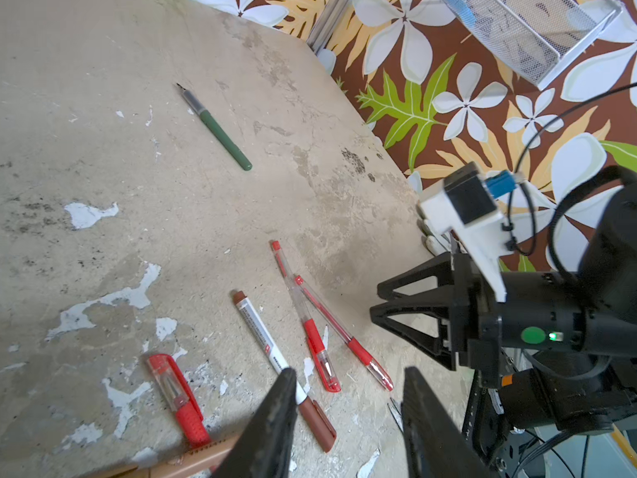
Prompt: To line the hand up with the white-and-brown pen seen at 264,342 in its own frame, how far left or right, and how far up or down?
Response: left: 7.1 centimeters, down: 9.7 centimeters

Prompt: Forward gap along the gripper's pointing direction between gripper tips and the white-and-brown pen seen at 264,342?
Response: 10.5 centimeters

